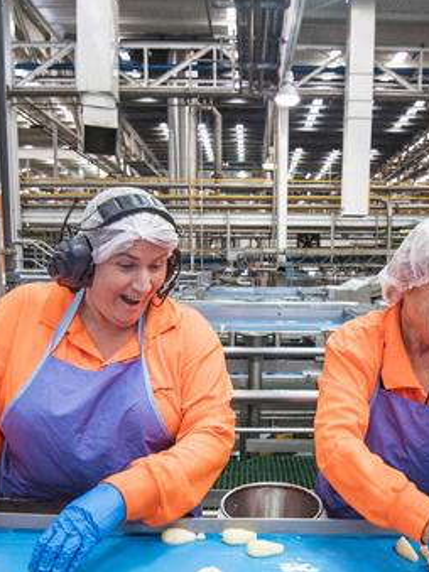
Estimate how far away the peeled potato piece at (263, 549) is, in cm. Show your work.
Endpoints: (246, 548), (285, 548)
Physical size ≈ 9.6 cm
Apparent size = 285 − 246 = 39 px
Focal length ≈ 470 px
Distance from the camera = focal length × physical size ÷ apparent size = 470 × 9.6 ÷ 39 = 115.7 cm
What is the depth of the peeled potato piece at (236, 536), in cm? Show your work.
Endpoints: (221, 536), (256, 536)
Physical size ≈ 8.9 cm
Apparent size = 256 − 221 = 35 px
Distance from the camera = focal length × physical size ÷ apparent size = 470 × 8.9 ÷ 35 = 119.5 cm
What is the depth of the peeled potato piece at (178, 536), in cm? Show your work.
Endpoints: (160, 536), (200, 536)
Physical size ≈ 10.0 cm
Apparent size = 200 − 160 = 40 px
Distance from the camera = focal length × physical size ÷ apparent size = 470 × 10.0 ÷ 40 = 117.5 cm
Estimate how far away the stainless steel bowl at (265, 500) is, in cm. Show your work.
Endpoints: (220, 501), (321, 501)
Physical size ≈ 33.6 cm
Apparent size = 321 − 220 = 101 px
Distance from the camera = focal length × physical size ÷ apparent size = 470 × 33.6 ÷ 101 = 156.4 cm
